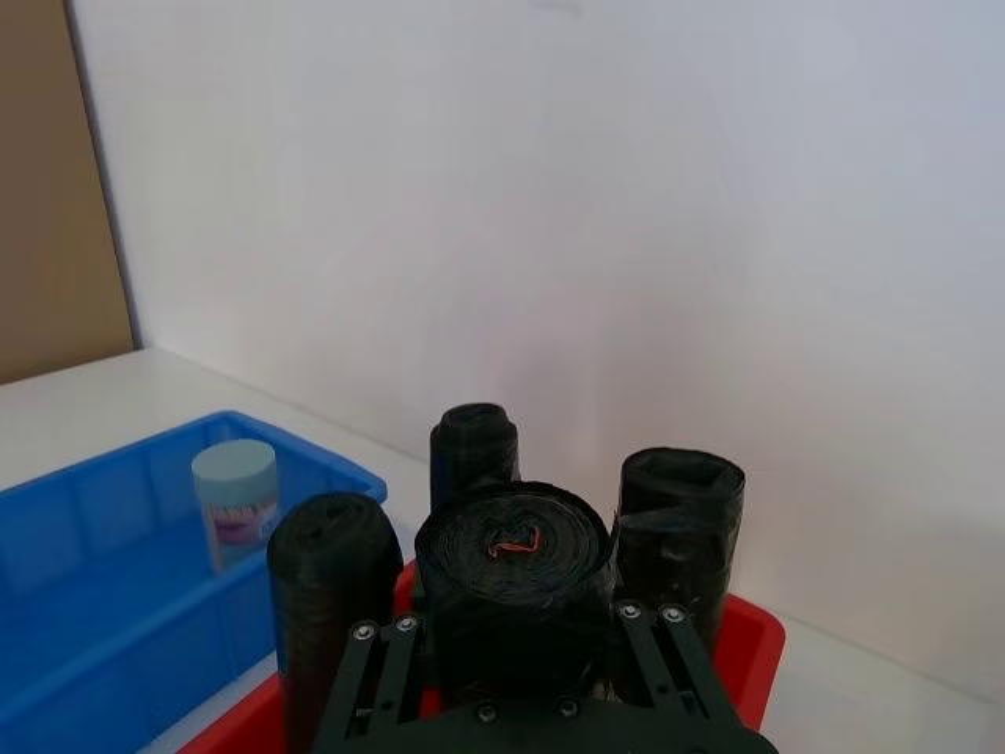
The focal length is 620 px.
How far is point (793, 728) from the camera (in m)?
0.325
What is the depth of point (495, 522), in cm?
14.3
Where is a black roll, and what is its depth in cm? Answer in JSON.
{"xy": [514, 556], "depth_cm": 13.4}
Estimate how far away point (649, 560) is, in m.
0.233
